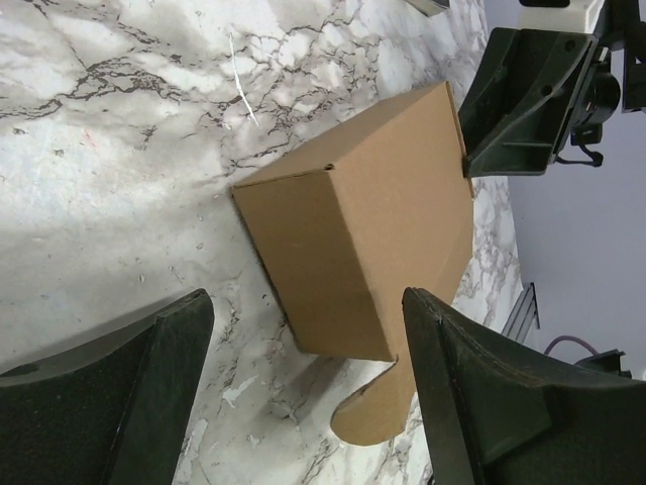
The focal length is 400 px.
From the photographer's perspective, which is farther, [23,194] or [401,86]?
[401,86]

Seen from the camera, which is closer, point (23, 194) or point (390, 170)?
point (23, 194)

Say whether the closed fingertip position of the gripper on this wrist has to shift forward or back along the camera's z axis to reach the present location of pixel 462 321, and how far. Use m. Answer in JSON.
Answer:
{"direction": "back", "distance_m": 0.043}

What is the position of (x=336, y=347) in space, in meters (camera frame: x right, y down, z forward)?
(0.005, 0.047, 0.187)

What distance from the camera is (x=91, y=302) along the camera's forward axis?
0.415ft

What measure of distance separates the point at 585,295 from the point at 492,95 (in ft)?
1.728

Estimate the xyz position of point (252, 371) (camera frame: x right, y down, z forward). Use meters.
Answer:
(-0.034, 0.056, 0.180)

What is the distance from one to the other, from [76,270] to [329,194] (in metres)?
0.088

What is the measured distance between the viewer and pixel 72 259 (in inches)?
4.84

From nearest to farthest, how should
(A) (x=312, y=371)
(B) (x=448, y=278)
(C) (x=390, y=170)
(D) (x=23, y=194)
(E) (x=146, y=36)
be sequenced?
1. (D) (x=23, y=194)
2. (E) (x=146, y=36)
3. (C) (x=390, y=170)
4. (A) (x=312, y=371)
5. (B) (x=448, y=278)

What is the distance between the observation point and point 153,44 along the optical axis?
15.0 centimetres

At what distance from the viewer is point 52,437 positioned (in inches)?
2.45

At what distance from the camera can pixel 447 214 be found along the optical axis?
251 millimetres

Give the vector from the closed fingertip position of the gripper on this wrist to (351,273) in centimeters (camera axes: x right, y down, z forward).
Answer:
(1.7, -0.8, 1.1)

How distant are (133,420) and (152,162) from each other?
0.095m

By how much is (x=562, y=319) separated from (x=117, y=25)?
0.793m

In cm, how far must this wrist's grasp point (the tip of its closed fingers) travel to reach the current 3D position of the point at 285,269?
3.3

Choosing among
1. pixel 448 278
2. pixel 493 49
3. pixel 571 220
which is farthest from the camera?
pixel 571 220

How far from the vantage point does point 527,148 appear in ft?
1.010

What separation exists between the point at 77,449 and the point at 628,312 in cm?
80.2

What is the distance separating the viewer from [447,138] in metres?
0.264

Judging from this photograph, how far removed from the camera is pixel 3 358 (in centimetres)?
10.7

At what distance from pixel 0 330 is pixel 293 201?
10.0 centimetres

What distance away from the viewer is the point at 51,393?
0.203ft

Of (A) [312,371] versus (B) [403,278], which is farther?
(A) [312,371]

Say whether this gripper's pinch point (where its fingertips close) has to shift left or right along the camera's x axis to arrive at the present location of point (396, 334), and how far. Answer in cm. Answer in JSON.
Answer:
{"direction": "right", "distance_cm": 3.8}

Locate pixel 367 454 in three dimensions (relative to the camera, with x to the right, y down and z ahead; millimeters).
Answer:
(26, 132, 253)
